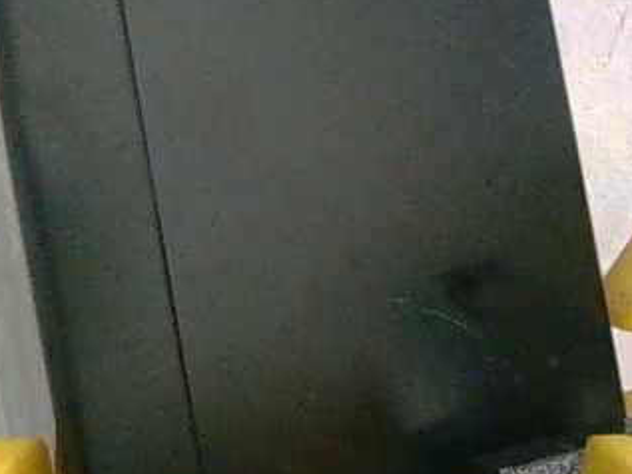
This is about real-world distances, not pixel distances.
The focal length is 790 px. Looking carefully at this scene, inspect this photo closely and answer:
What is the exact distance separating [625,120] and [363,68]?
0.307m

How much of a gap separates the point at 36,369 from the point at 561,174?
0.265ft

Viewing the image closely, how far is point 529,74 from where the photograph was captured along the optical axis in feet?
0.393

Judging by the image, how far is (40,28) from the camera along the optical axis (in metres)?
0.087

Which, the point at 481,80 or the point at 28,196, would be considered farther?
the point at 481,80

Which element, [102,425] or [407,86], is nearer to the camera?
[102,425]

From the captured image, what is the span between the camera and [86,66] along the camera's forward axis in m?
0.089

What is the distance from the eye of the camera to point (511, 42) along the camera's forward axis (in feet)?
0.390

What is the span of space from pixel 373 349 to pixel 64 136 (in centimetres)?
4.8

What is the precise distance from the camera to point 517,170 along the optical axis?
11.8cm

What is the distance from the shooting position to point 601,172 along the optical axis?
1.206 feet

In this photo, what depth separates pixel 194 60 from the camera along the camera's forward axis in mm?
95

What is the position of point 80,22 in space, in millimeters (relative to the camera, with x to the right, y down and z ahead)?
(-27, -25, 89)

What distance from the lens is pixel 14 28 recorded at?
0.086 meters

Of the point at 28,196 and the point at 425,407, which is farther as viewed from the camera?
the point at 425,407

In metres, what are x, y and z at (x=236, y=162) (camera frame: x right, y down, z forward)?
(-0.010, -0.009, 0.097)

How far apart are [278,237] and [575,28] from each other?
1.017ft

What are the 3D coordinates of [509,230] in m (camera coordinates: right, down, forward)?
(0.029, -0.001, 0.117)

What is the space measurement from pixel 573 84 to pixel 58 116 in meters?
0.318

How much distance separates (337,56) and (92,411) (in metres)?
0.055

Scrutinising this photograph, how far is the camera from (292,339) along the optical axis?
0.100 m
